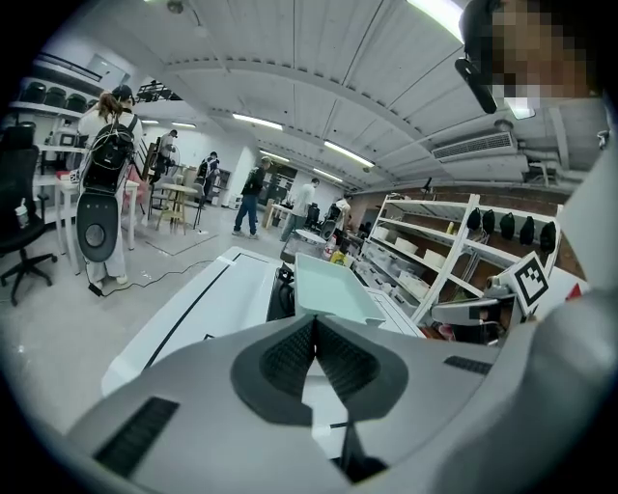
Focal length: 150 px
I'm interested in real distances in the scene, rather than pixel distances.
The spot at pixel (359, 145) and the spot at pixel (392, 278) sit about 3.06 metres from each other.
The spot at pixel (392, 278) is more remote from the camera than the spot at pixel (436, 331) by 0.74 metres.
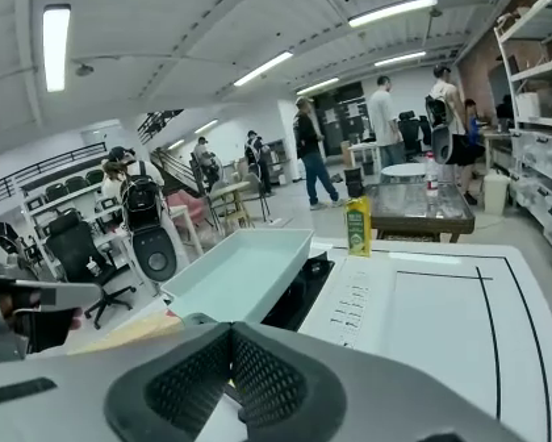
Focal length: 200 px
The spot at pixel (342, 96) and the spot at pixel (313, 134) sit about 3.69 metres from each other.
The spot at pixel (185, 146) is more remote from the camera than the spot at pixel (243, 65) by 2.16 metres.
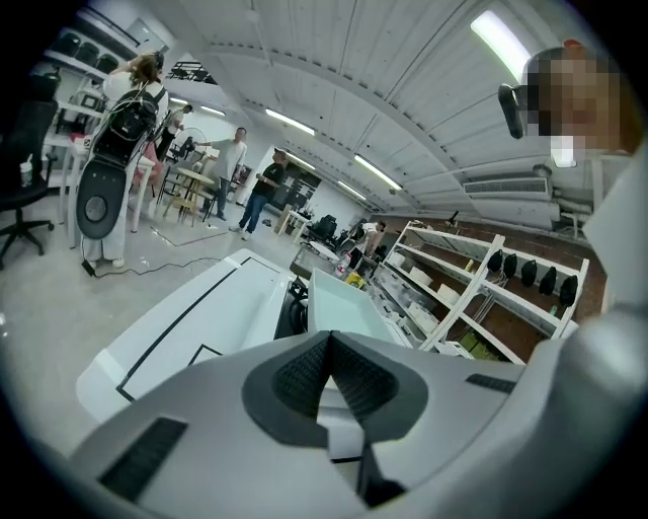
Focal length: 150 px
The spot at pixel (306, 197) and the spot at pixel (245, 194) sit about 2.00 metres from each other.
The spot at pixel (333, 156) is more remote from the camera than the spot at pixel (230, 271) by 3.69 metres.
